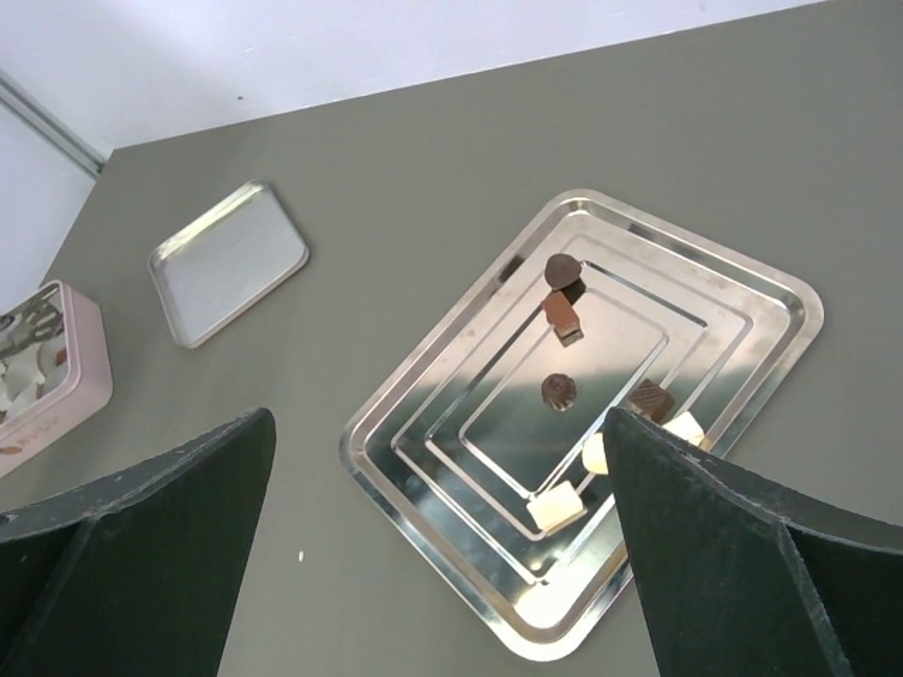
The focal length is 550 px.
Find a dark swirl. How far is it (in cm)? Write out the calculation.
Position in the image: (559, 391)
Endpoints: (559, 374), (559, 411)
Apparent size = 411 − 374 = 37 px
Real size ≈ 3.0 cm
Distance from the camera = focal length × real size ÷ apparent size = 550 × 3.0 ÷ 37 = 44.6 cm
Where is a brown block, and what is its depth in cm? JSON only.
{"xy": [562, 313], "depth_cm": 47.3}
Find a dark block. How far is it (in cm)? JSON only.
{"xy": [651, 401], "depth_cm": 41.7}
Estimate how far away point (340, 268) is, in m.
0.606
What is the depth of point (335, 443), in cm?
50.6
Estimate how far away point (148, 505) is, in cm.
8.5
